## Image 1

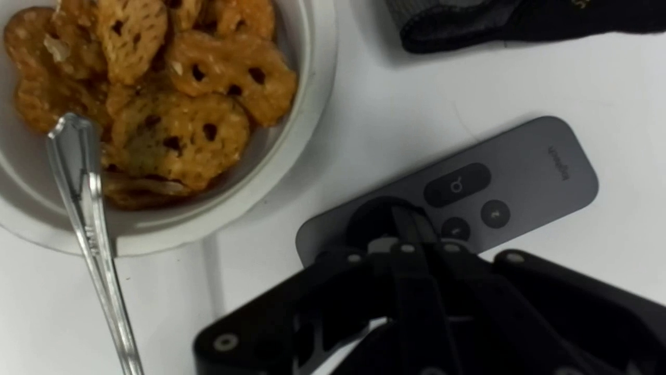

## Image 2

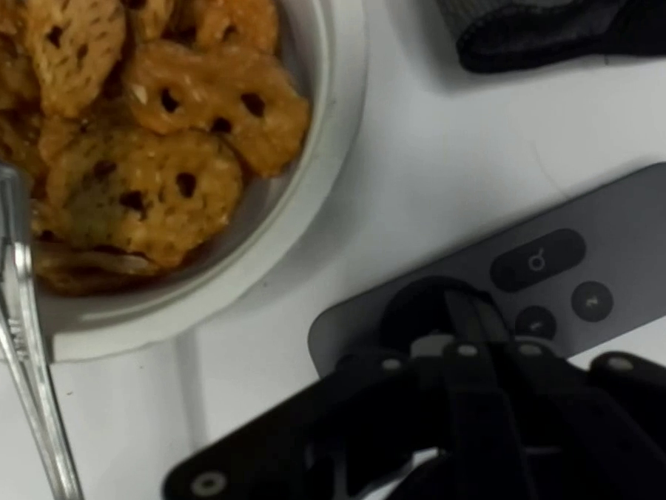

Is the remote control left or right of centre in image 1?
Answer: right
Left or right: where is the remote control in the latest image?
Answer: right
